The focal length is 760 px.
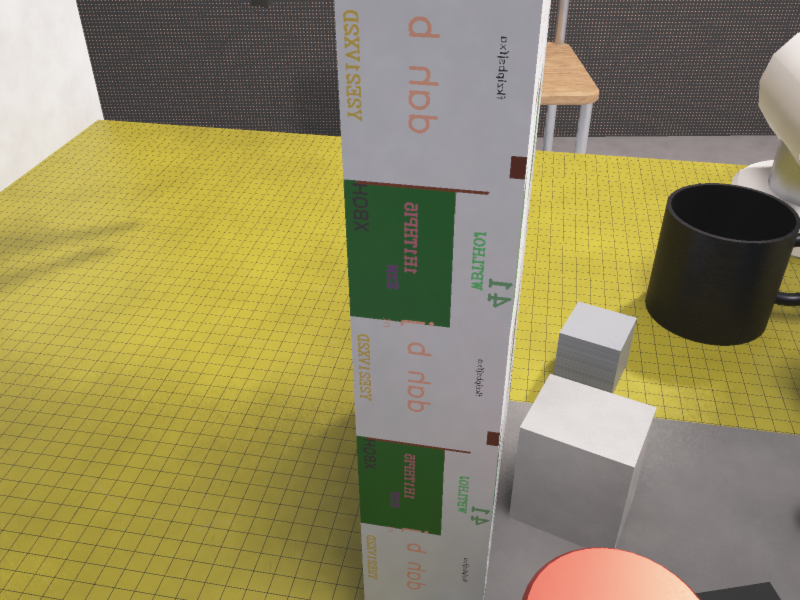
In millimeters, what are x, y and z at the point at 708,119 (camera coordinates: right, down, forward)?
(1097, -642, 2701)

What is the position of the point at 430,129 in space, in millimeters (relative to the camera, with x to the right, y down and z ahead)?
(9, -50, 225)

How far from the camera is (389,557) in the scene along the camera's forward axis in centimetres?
34.5

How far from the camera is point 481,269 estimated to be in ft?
0.816

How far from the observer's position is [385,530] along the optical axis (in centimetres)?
33.4

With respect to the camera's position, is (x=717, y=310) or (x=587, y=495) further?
(x=717, y=310)

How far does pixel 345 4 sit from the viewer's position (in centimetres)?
20.9

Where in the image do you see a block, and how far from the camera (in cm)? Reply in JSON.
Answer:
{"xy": [579, 462], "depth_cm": 37.9}

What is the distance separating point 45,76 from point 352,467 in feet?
1.986

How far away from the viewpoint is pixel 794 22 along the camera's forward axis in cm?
251.2

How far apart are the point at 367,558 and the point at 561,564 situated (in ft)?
0.329

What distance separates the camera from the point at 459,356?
0.271 metres

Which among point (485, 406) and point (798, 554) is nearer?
point (485, 406)

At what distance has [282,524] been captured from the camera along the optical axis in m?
0.425

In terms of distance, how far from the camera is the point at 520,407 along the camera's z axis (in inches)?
19.64

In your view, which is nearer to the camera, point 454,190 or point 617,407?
point 454,190

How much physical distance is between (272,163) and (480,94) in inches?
24.74

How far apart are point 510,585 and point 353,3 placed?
11.79 inches
